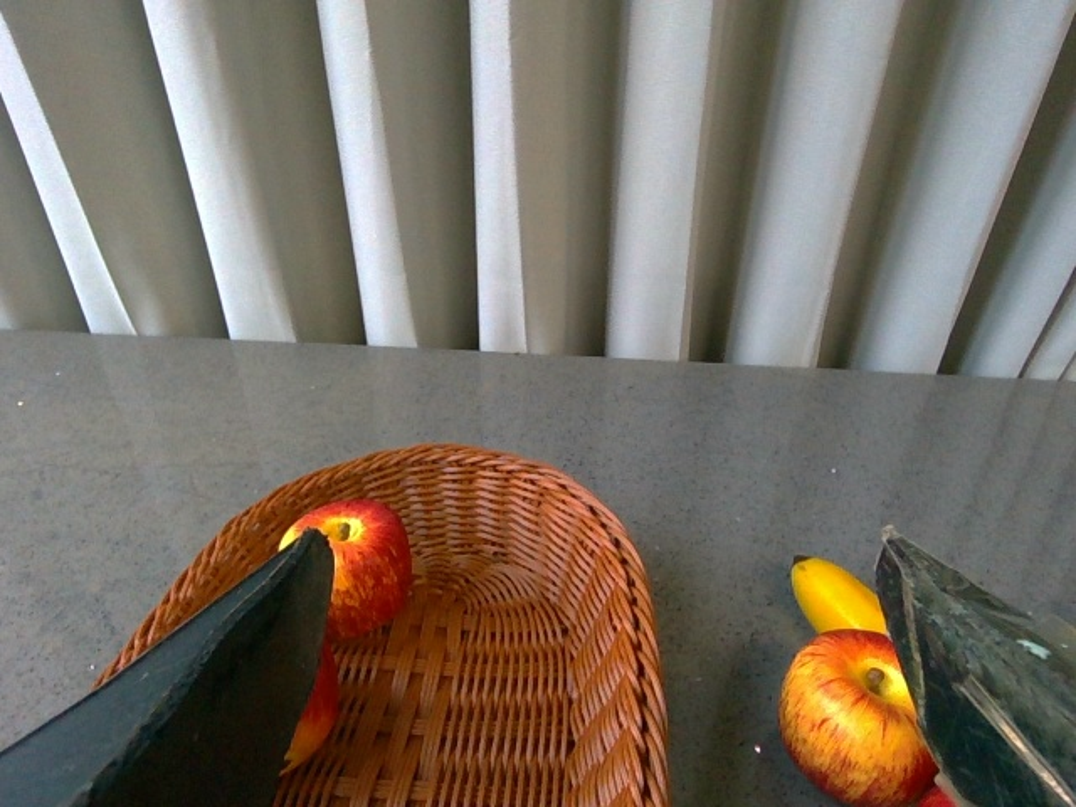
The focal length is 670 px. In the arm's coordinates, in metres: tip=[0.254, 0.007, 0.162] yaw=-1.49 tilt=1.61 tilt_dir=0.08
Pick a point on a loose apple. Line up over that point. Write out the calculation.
Loose apple: at (849, 715)
Spot straight below the gripper: below the picture
Gap right in the picture: about 0.130 m
Gap up in the picture: about 0.110 m
Picture right, in the arm's axes = (cos(yaw), sin(yaw)) = (cos(-1.49), sin(-1.49)) = (0.081, -0.997)
Picture up, in the arm's axes = (-sin(yaw), cos(yaw)) = (0.997, 0.081)
Move = gap right * picture right + gap up * picture up = 0.130 * (0.081, -0.997) + 0.110 * (0.997, 0.081) = (0.120, -0.121) m
New position = tip + move = (0.254, 0.007) + (0.120, -0.121) = (0.374, -0.114) m
Distance to move = sqrt(0.120^2 + (-0.121)^2) = 0.170 m
Lined up before moving (within 0.02 m)? 0.170 >= 0.02, so no
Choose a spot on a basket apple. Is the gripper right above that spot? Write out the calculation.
Basket apple: at (357, 565)
Spot straight below the gripper: below the picture
Gap right in the picture: about -0.094 m
Gap up in the picture: about 0.183 m
Picture right, in the arm's axes = (cos(yaw), sin(yaw)) = (cos(-1.49), sin(-1.49)) = (0.081, -0.997)
Picture up, in the arm's axes = (-sin(yaw), cos(yaw)) = (0.997, 0.081)
Move = gap right * picture right + gap up * picture up = -0.094 * (0.081, -0.997) + 0.183 * (0.997, 0.081) = (0.175, 0.109) m
New position = tip + move = (0.254, 0.007) + (0.175, 0.109) = (0.429, 0.116) m
Distance to move = sqrt(0.175^2 + 0.109^2) = 0.206 m
Lined up (within 0.02 m)? 0.206 >= 0.02, so no
